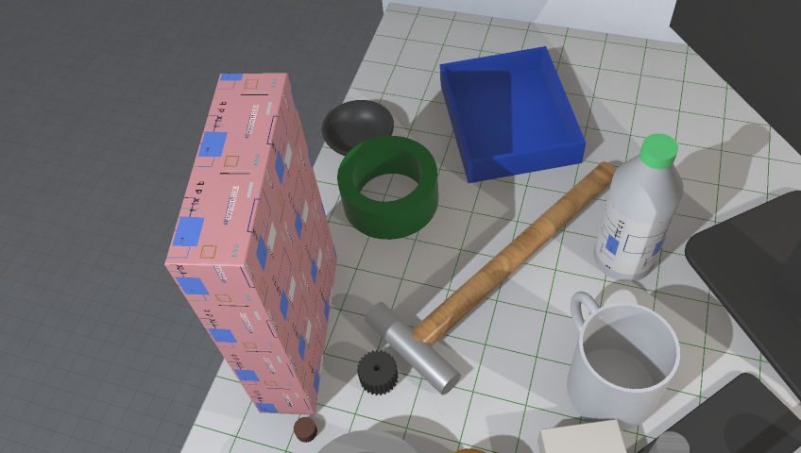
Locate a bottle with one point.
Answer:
[639, 210]

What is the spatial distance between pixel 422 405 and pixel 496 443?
0.08 metres

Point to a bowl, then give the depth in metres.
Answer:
(355, 125), 0.917 metres

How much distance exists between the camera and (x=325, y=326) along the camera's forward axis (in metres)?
0.76

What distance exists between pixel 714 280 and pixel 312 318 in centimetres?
40.7

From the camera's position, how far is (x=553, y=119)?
901 mm

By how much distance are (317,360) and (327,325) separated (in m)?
0.05

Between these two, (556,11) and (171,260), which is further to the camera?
(556,11)

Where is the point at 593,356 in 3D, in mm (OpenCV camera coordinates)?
(188, 127, 723)

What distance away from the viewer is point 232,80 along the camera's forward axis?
0.58 metres

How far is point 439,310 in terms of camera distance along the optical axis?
741mm

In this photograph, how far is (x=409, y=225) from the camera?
808 mm

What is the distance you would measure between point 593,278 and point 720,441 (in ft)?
0.64

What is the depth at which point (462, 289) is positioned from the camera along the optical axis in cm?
75.3

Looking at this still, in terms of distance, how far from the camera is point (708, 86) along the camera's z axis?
36.09 inches

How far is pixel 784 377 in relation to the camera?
0.69 meters

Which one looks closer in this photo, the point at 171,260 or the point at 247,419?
the point at 171,260

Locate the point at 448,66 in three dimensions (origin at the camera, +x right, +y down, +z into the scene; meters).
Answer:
(0.059, -0.199, 0.920)

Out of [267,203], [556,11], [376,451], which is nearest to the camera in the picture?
[267,203]
